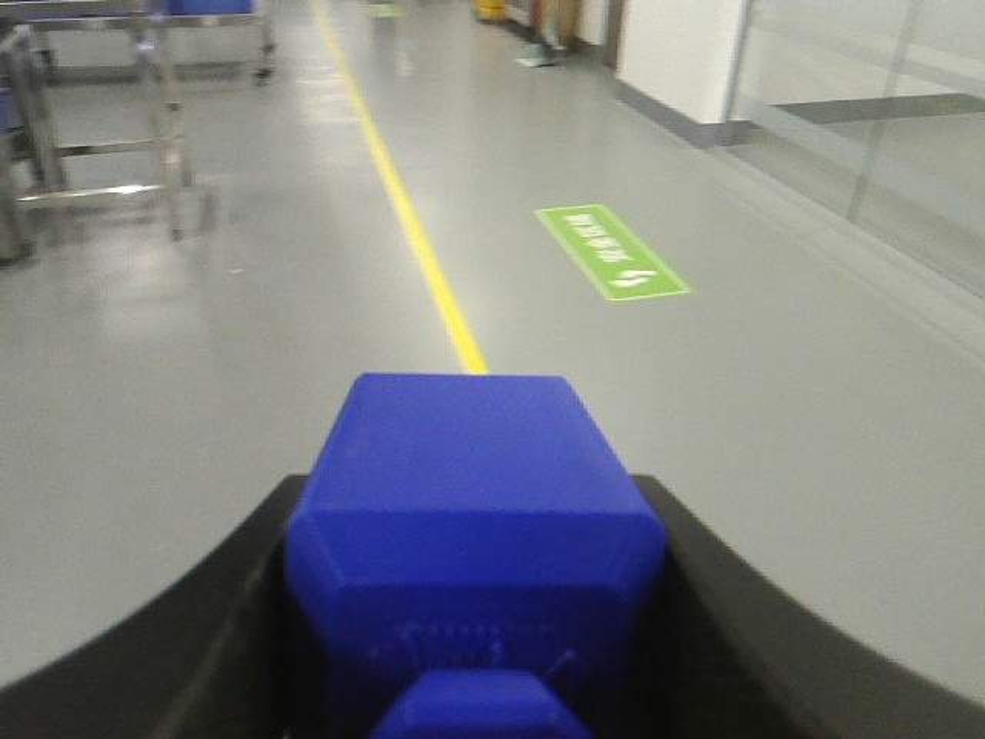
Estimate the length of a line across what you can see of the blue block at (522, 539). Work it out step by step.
Physical span ≈ 4.8 cm
Endpoints: (286, 553), (664, 531)
Apparent span = √((664 − 286)² + (553 − 531)²) = 379 px
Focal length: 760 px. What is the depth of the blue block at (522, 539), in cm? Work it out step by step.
Distance = focal length × physical span / apparent span = 760 × 4.8 / 379 = 9.6 cm
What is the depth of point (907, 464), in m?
1.63
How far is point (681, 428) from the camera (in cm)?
172.4
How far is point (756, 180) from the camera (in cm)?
310.5
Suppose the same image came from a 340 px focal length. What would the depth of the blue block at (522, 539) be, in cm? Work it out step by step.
Distance = focal length × physical span / apparent span = 340 × 4.8 / 379 = 4.3 cm
